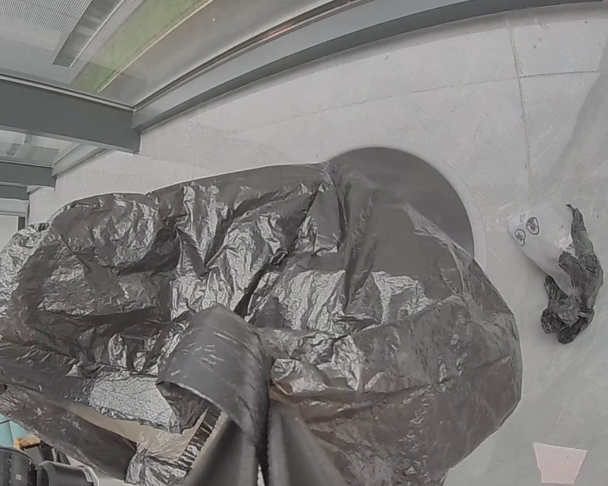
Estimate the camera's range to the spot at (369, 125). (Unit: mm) 563 mm
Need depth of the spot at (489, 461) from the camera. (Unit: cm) 42.4 cm
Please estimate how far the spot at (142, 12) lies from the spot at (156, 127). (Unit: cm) 50.7 cm
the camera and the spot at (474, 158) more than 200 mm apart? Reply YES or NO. YES
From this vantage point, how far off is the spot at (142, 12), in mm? 531 mm
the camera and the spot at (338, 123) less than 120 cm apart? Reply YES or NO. YES
